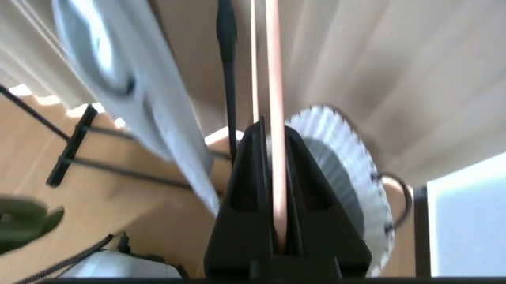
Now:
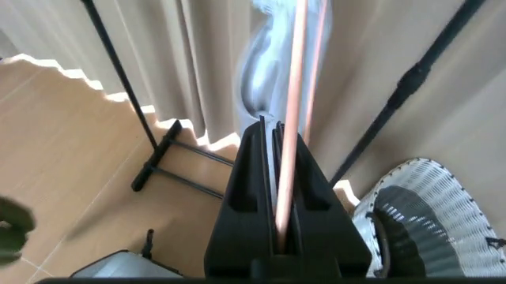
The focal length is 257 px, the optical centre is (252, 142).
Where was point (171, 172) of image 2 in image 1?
[92, 160]
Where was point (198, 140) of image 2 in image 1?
[115, 122]
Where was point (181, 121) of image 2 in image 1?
[93, 105]
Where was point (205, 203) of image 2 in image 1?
[130, 187]
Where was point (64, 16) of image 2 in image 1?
out of view
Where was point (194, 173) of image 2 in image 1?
[116, 159]
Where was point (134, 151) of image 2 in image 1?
[46, 146]
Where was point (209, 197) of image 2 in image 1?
[134, 180]
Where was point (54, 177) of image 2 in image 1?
out of view
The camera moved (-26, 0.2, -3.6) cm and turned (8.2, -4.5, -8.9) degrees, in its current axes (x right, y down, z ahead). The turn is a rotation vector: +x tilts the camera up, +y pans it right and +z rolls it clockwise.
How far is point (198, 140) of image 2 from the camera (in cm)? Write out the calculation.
Same point in image 1: (115, 122)
Lens distortion: small
Corrected for the turn = (115, 122) rotated by (-8.2, 4.5, 8.9) degrees = (142, 140)
Shift in x = 142 − 198 = -56 px
Pixels from centre = 142 − 252 = -110 px
Depth = (focal length × move right − pixels from centre × move ahead) ÷ shift = (257 × (-26) − (-110) × (-3.6)) ÷ (-56) = (-6682 − 396) ÷ (-56) = -7078 ÷ (-56) = 126.4 cm
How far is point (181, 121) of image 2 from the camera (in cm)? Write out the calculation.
Same point in image 1: (93, 105)
Lens distortion: small
Corrected for the turn = (93, 105) rotated by (-8.2, 4.5, 8.9) degrees = (126, 122)
Shift in x = 126 − 181 = -55 px
Pixels from centre = 126 − 252 = -126 px
Depth = (focal length × move right − pixels from centre × move ahead) ÷ shift = (257 × (-26) − (-126) × (-3.6)) ÷ (-55) = (-6682 − 453.6) ÷ (-55) = -7135.6 ÷ (-55) = 129.7 cm
